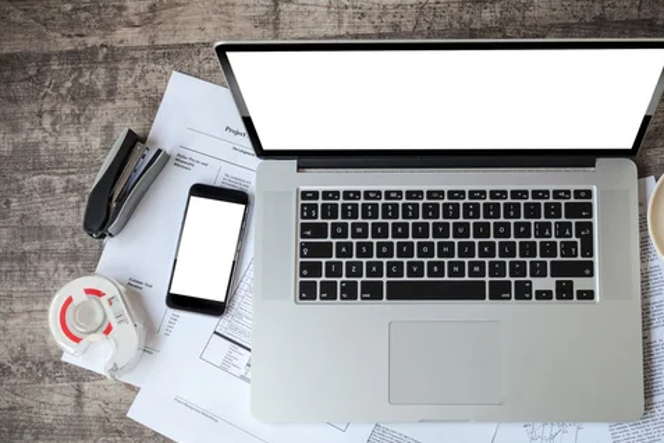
The segment joining the laptop located at (448, 229) and the smartphone located at (208, 250) has a length of twenty-three centimetres.
Seen from the camera, the laptop keyboard lies at a depth of one hundred one centimetres.
The smartphone has a depth from the camera of one hundred four centimetres.
The camera depth at the laptop is one hundred two centimetres.
As far as I can tell, pixel (443, 276) is one hundred one centimetres from the camera.
Pixel (295, 429) has a depth from the camera of one hundred four centimetres.
